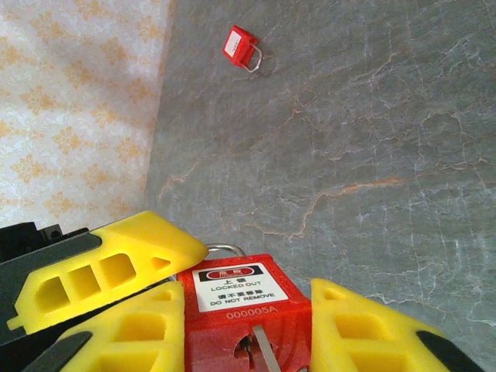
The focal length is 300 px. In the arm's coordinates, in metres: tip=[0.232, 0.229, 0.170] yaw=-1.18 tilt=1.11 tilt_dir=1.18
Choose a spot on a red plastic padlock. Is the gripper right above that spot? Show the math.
Red plastic padlock: at (240, 297)
Where the gripper would land: (252, 297)
Error right in the image ≈ 0.005 m, ignoring height (the point only appears left of the landing spot because of the viewpoint)
Error up in the image ≈ 0.001 m
Image right, in the arm's axes = (cos(yaw), sin(yaw)) = (cos(-1.18), sin(-1.18)) = (0.381, -0.925)
Image up, in the arm's axes = (-sin(yaw), cos(yaw)) = (0.925, 0.381)
Move = error right * image right + error up * image up = 0.005 * (0.381, -0.925) + 0.001 * (0.925, 0.381) = (0.003, -0.004) m
New position = tip + move = (0.232, 0.229) + (0.003, -0.004) = (0.235, 0.225) m
Distance to move = sqrt(0.003^2 + (-0.004)^2) = 0.005 m
Lined up (within 0.02 m)? 0.005 < 0.02, so yes
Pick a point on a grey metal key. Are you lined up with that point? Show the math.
Grey metal key: at (261, 346)
Where the gripper would land: (252, 297)
Error right in the image ≈ 0.017 m
Error up in the image ≈ -0.009 m
Image right, in the arm's axes = (cos(yaw), sin(yaw)) = (cos(-1.18), sin(-1.18)) = (0.381, -0.925)
Image up, in the arm's axes = (-sin(yaw), cos(yaw)) = (0.925, 0.381)
Move = error right * image right + error up * image up = 0.017 * (0.381, -0.925) + (-0.009) * (0.925, 0.381) = (-0.002, -0.019) m
New position = tip + move = (0.232, 0.229) + (-0.002, -0.019) = (0.230, 0.210) m
Distance to move = sqrt((-0.002)^2 + (-0.019)^2) = 0.019 m
Lined up (within 0.02 m)? 0.019 < 0.02, so yes
